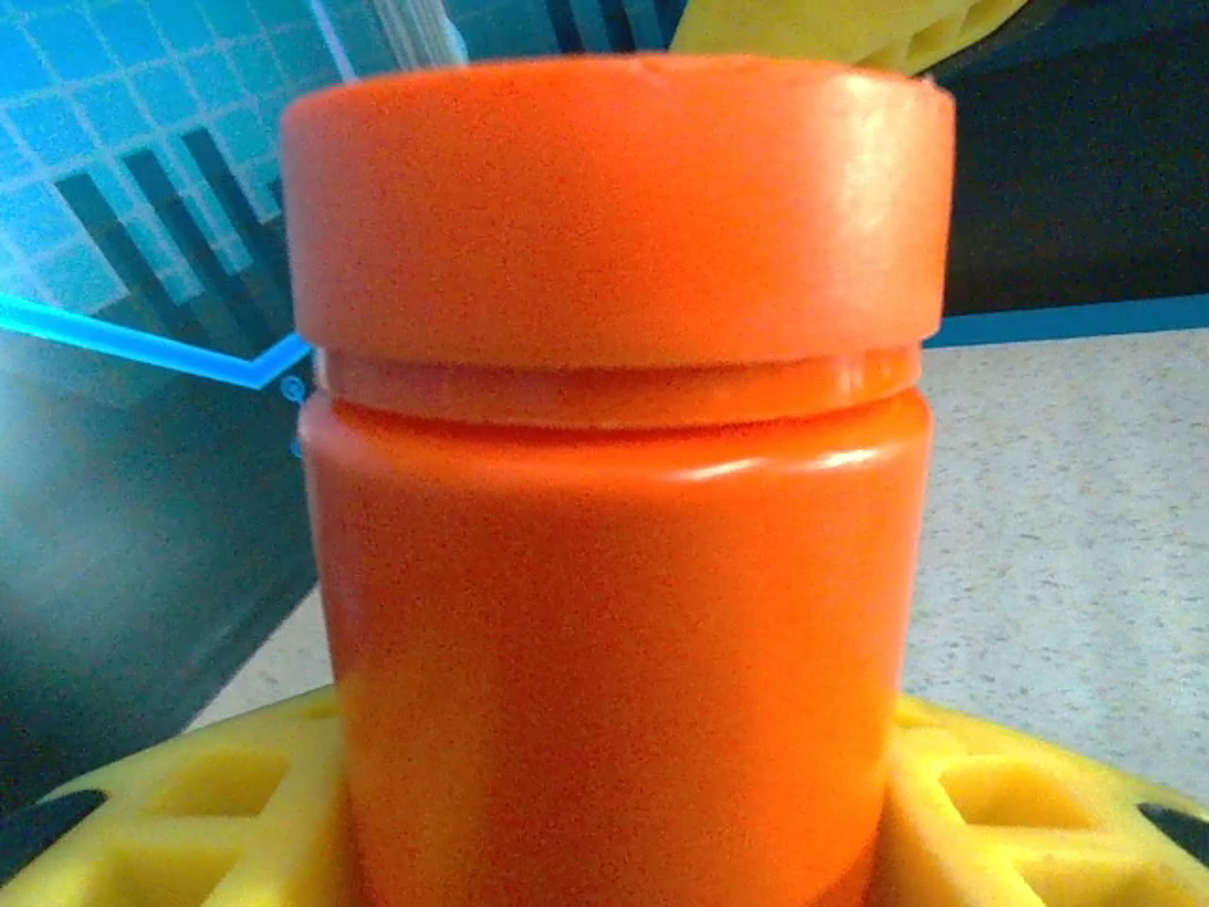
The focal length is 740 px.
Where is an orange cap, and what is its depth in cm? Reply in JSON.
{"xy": [611, 212], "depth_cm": 4.0}
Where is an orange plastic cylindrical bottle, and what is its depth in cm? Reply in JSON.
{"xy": [618, 301], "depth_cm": 4.2}
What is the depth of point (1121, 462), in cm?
38.8
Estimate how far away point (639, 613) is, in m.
0.05
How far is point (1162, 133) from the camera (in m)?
0.46
